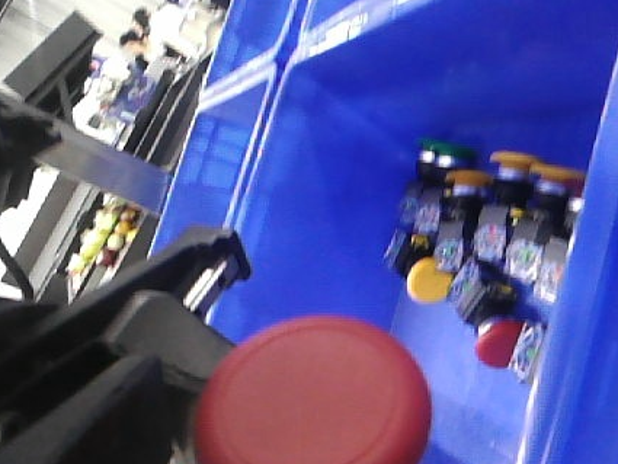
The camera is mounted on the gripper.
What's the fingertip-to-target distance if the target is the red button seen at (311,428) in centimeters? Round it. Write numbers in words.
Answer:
two centimetres
